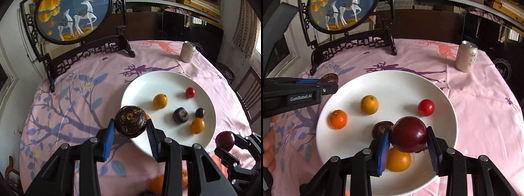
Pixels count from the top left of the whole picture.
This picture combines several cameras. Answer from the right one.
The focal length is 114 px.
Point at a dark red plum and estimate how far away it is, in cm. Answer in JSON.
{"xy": [408, 133], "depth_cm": 10.4}
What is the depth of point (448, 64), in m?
0.354
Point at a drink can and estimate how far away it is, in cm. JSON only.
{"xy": [466, 57], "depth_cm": 29.0}
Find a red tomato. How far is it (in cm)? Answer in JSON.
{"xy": [425, 107], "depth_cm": 19.7}
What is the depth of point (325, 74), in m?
0.332
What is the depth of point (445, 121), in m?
0.187
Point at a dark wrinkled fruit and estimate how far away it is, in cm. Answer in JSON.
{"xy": [380, 128], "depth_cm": 17.2}
